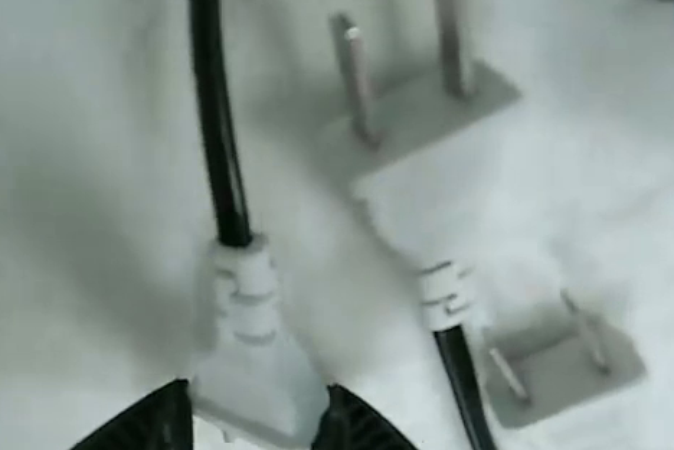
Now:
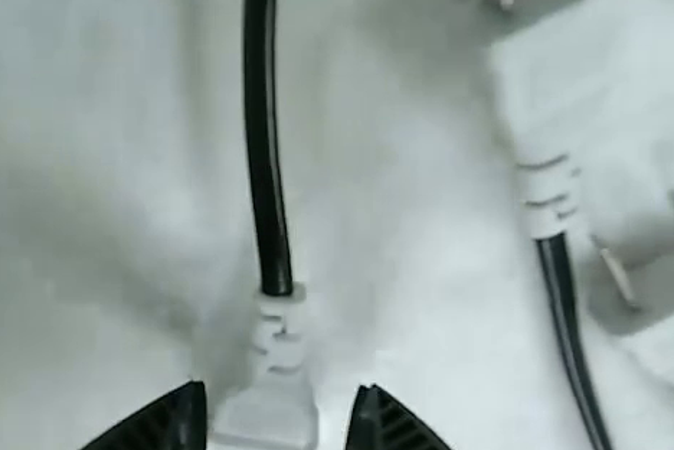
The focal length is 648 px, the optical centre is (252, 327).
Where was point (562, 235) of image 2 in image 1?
[458, 327]
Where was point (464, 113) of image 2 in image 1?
[350, 221]
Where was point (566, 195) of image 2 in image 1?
[456, 294]
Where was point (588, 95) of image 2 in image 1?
[469, 210]
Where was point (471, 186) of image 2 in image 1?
[363, 284]
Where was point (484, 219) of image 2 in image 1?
[378, 313]
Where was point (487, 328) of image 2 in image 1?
[390, 405]
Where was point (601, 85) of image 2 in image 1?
[481, 202]
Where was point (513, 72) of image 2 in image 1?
[393, 188]
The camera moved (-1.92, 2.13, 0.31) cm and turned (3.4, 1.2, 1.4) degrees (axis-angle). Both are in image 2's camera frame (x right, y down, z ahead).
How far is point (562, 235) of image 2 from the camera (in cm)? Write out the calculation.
In image 1: (458, 327)
Lens distortion: small
With the camera's turn undone = (458, 327) rotated by (-3.4, -1.2, -1.4) degrees = (444, 361)
Disparity in y = 361 - 235 = 126 px
Pixels from centre = 361 - 327 = 34 px
Depth = (focal length · move down - pixels from centre · move ahead) / disparity = (648 · 2.13 - 34 · 0.31) / 126 = (1380.24 - 10.54) / 126 = 1369.7 / 126 = 10.9 cm
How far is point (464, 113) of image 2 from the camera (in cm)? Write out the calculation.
In image 1: (350, 221)
Lens distortion: small
With the camera's turn undone = (350, 221) rotated by (-3.4, -1.2, -1.4) degrees = (333, 258)
Disparity in y = 258 - 113 = 145 px
Pixels from centre = 258 - 327 = -69 px
Depth = (focal length · move down - pixels from centre · move ahead) / disparity = (648 · 2.13 - (-69) · 0.31) / 145 = (1380.24 - (-21.39)) / 145 = 1401.63 / 145 = 9.7 cm
